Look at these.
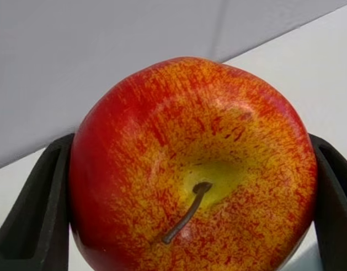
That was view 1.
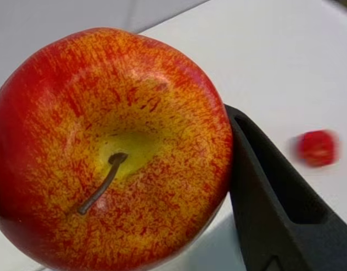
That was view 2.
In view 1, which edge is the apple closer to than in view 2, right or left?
right
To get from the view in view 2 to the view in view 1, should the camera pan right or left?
left
